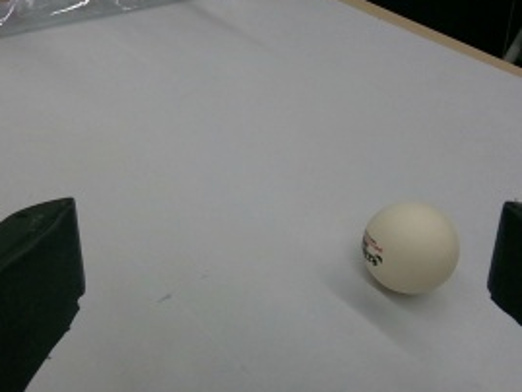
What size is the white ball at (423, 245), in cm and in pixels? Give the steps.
True span ≈ 3.8 cm
Opposite edges: (365, 257), (457, 239)
Span in the image = sqrt((457 - 365)^2 + (257 - 239)^2) = 94 px
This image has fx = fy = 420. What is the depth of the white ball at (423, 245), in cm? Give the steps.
Depth = focal length * true span / span in the image = 420 * 3.8 / 94 = 17.0 cm
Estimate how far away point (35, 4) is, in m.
0.356
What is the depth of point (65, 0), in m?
0.371
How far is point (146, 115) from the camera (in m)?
0.263
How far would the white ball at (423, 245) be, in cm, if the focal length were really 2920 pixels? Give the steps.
Depth = focal length * true span / span in the image = 2920 * 3.8 / 94 = 118.0 cm
